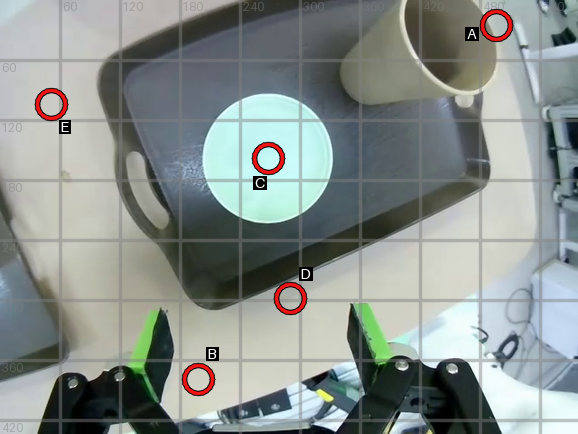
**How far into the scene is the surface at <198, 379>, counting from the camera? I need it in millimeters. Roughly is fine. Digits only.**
383

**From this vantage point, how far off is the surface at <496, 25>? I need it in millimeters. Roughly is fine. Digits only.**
1200

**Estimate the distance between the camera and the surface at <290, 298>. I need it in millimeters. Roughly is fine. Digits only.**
376

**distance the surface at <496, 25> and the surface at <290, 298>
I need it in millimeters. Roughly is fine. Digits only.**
1750

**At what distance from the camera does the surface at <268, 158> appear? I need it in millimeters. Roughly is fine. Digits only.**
288

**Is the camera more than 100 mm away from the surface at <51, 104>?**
yes

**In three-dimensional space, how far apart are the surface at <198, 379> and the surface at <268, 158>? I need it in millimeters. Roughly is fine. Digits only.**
292

